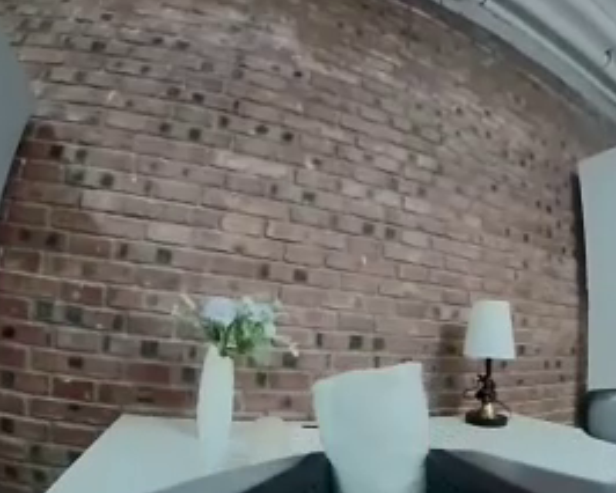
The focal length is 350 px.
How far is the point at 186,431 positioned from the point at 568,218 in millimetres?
1792

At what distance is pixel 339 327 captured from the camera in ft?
3.263

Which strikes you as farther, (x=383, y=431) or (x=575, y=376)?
(x=575, y=376)

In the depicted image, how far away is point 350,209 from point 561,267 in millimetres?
1065

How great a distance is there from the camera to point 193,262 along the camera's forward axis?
923mm

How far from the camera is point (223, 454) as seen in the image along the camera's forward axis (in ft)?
1.961

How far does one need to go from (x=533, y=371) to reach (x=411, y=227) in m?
0.803

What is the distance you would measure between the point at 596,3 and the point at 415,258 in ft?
6.554

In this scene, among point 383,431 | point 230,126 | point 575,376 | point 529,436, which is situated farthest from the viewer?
point 575,376

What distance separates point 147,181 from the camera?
933mm

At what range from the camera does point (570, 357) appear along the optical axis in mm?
1257

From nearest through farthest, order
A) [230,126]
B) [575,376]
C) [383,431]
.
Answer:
[383,431] → [230,126] → [575,376]

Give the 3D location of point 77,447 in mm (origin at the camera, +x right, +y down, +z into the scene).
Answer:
(-601, 484, 735)

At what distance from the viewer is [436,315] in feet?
3.594

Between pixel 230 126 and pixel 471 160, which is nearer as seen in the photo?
pixel 230 126

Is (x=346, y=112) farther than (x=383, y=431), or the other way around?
(x=346, y=112)

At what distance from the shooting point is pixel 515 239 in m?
1.277

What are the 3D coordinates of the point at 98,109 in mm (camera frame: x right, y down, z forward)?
(-599, -395, 932)

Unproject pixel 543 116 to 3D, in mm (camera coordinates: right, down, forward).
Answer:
(1176, -706, 1525)

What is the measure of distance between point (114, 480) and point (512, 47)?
2295mm

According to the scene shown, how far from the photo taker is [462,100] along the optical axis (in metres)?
1.348

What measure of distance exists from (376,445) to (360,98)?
49.31 inches

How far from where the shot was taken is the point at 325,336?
97.6 centimetres
